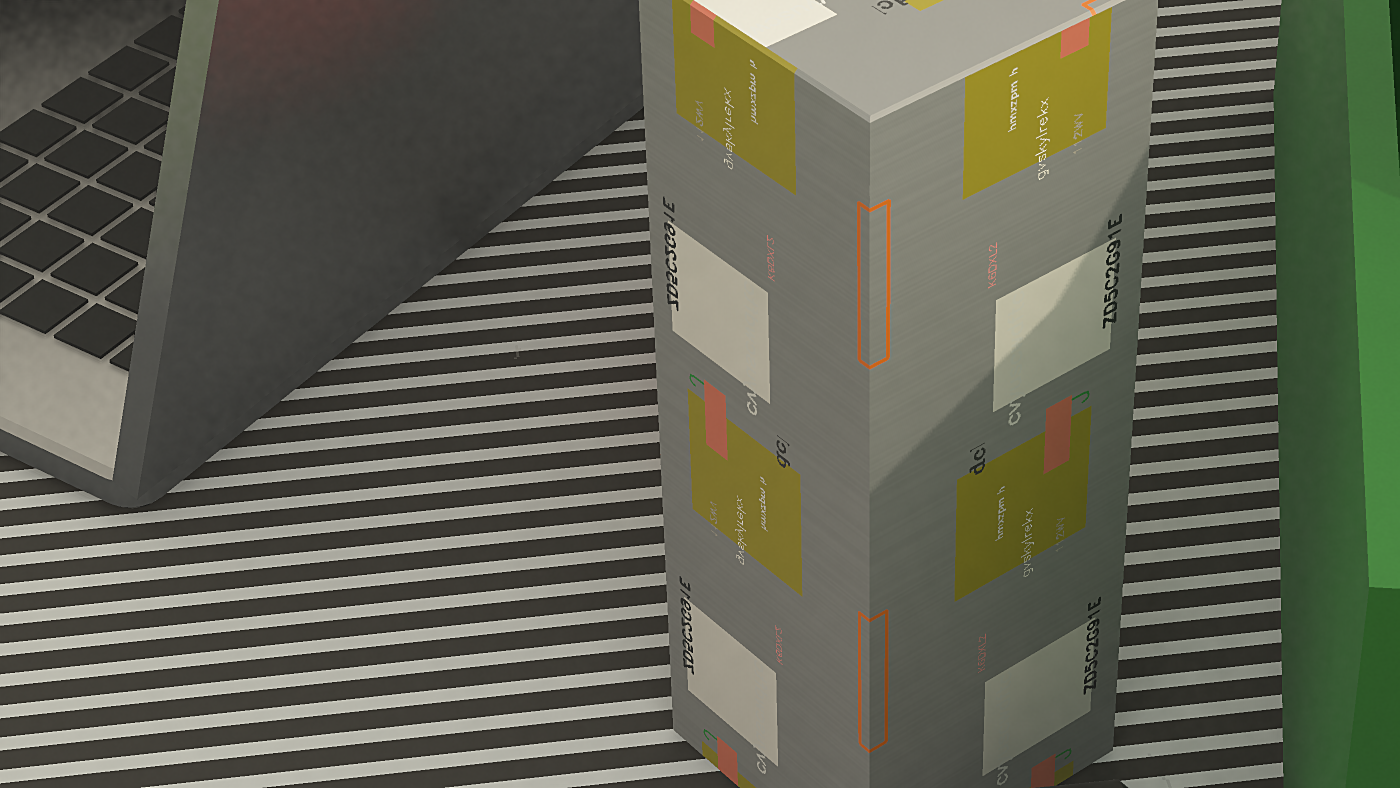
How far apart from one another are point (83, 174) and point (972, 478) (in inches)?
13.45

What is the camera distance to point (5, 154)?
3.126 feet

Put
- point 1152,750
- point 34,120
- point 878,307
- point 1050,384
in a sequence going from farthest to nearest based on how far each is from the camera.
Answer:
1. point 34,120
2. point 1152,750
3. point 1050,384
4. point 878,307

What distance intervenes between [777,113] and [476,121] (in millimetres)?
250

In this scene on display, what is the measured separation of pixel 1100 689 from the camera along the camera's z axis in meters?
0.76

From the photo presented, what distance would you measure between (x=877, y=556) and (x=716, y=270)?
6.4 centimetres

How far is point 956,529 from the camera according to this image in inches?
27.51

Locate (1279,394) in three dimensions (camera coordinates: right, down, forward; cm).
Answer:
(14.3, 0.0, 86.8)

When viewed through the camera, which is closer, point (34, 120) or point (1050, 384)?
point (1050, 384)

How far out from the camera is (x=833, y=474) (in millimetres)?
683

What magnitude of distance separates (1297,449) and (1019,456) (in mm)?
106

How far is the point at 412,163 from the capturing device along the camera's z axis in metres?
0.86

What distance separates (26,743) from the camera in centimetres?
79.1

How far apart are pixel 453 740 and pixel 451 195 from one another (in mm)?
171

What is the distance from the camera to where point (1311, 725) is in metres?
0.69

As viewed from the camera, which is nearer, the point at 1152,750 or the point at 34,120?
the point at 1152,750

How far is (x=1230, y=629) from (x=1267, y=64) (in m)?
0.24

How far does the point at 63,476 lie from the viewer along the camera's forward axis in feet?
2.82

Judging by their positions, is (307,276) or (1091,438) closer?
(1091,438)

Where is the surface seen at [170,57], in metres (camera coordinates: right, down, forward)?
(-0.149, -0.095, 0.990)

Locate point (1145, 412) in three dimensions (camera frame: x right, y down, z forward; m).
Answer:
(0.111, 0.005, 0.872)

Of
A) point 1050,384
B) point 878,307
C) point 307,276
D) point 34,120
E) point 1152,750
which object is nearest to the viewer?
point 878,307

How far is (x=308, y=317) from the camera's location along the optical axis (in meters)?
0.87
